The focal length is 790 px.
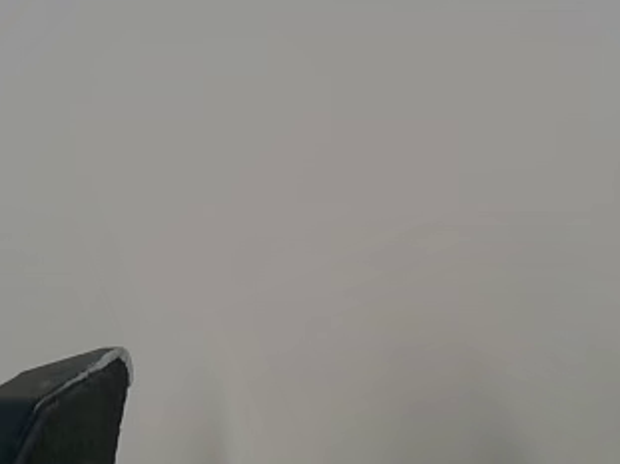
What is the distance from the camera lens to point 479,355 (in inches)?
5.83

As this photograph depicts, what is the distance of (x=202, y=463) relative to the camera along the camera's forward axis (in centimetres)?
13.6

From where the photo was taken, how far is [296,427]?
0.460ft

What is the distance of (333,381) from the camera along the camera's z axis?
0.481ft

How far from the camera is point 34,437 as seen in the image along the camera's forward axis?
7.0 centimetres

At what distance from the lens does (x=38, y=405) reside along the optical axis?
73 millimetres

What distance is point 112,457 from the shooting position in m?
0.094

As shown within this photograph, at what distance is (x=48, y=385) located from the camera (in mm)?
80

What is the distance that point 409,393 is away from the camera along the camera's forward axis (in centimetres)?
14.3
